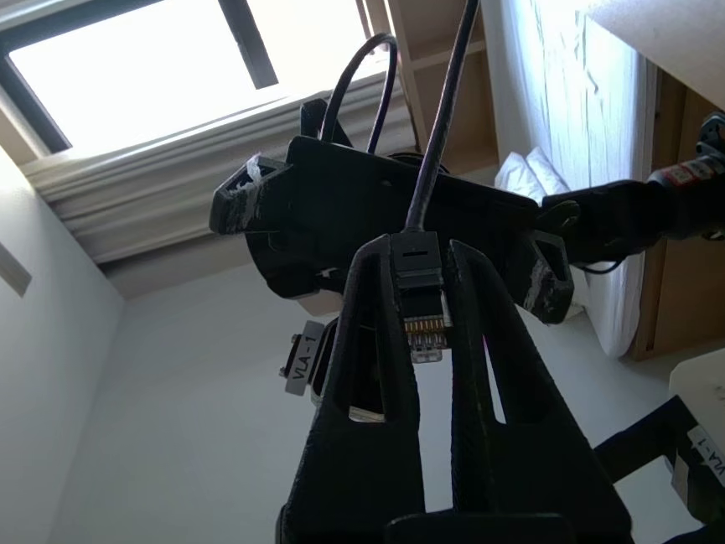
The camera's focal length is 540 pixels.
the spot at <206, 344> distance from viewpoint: 269.0 centimeters.
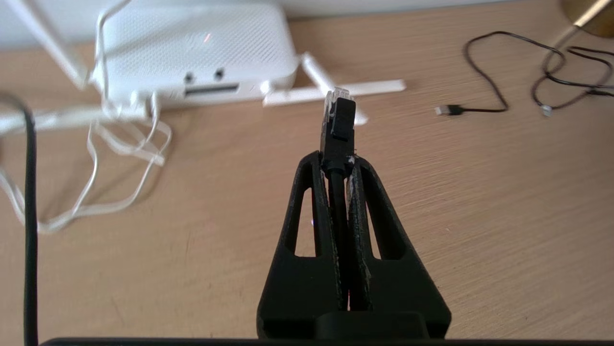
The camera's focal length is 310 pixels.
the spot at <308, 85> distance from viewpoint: 36.4 centimeters.
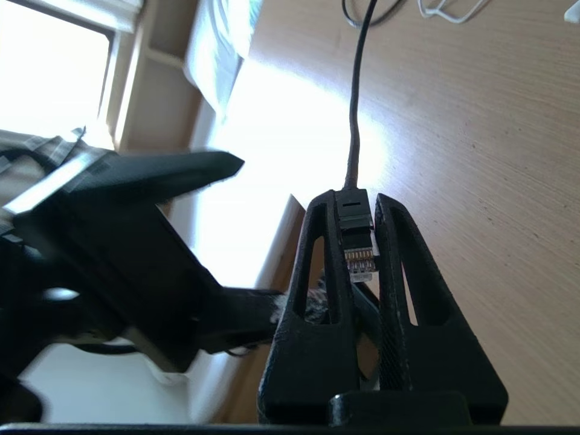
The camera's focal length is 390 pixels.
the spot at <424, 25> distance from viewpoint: 46.5 centimeters.
